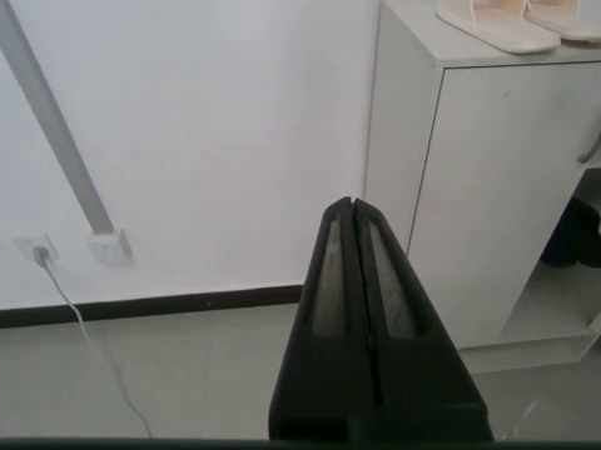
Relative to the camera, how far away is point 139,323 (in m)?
0.917

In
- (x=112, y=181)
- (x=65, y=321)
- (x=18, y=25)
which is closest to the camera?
(x=18, y=25)

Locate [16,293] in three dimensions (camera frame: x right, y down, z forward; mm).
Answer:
(-588, 142, 858)

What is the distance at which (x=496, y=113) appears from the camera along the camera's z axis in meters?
0.422

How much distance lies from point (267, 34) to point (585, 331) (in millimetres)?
808

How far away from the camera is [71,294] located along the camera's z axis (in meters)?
0.874

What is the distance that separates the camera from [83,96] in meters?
0.622

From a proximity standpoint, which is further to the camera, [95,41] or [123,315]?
[123,315]

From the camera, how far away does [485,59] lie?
0.382 m

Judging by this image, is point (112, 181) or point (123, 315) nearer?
point (112, 181)

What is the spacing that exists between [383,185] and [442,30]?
0.243 m

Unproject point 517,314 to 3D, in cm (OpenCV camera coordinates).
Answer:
(45.2, 18.6, 81.5)

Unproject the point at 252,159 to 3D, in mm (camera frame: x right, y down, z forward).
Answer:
(-83, -114, 714)

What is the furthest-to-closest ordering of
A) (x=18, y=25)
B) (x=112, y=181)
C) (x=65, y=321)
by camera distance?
1. (x=65, y=321)
2. (x=112, y=181)
3. (x=18, y=25)

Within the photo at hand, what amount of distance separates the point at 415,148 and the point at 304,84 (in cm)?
25.4

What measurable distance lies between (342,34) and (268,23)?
11.0 cm

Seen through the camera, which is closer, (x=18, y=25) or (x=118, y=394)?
(x=18, y=25)

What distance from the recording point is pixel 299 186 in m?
0.757

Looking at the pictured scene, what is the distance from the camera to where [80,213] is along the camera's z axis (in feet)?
2.440

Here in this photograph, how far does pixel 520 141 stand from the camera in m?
0.451

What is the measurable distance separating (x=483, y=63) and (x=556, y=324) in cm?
65.0

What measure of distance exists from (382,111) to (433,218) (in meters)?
0.186

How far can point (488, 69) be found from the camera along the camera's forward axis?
15.34 inches
